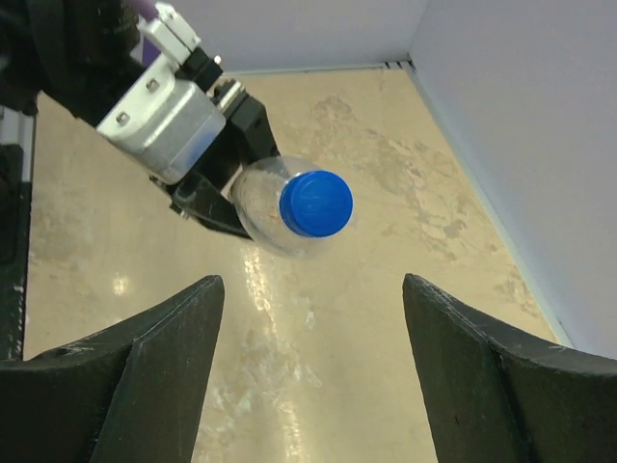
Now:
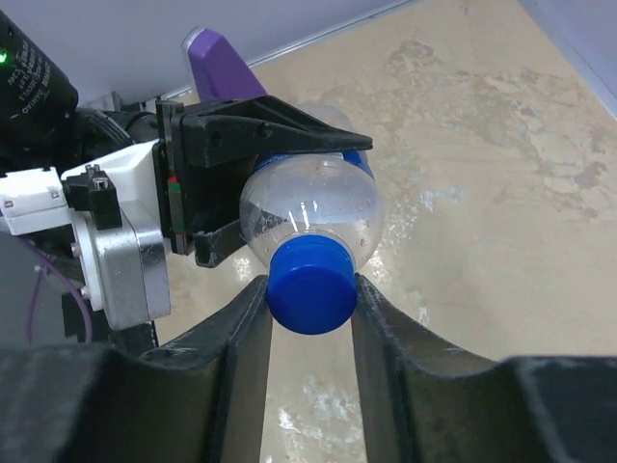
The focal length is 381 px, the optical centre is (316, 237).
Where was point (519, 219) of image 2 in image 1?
[399, 251]
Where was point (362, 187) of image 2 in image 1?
moved
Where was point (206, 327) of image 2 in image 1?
on the gripper
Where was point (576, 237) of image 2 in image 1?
[439, 273]
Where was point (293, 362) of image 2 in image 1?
hidden
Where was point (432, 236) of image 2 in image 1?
[328, 253]
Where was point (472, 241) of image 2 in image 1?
[361, 263]
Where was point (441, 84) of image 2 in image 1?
[353, 135]
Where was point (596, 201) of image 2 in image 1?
[456, 248]
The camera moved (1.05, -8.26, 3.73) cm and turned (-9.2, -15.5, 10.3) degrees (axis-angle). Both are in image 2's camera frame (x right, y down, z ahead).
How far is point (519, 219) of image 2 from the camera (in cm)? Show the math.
Same point in image 1: (399, 251)
Lens distortion: small
Without the rotation = (399, 251) rotated by (9.2, 15.5, -10.3) degrees = (514, 161)
Parallax in y = 161 − 219 = -58 px
Pixels from centre = 161 − 237 = -76 px
Depth = (focal length × move down − pixels from centre × move ahead) ÷ parallax = (381 × (-8.26) − (-76) × 3.73) ÷ (-58) = (-3147.06 − (-283.48)) ÷ (-58) = -2863.58 ÷ (-58) = 49.4 cm
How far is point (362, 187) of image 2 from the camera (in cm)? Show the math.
Same point in image 1: it moved, so can't triangulate
Estimated depth ≈ 16.2 cm
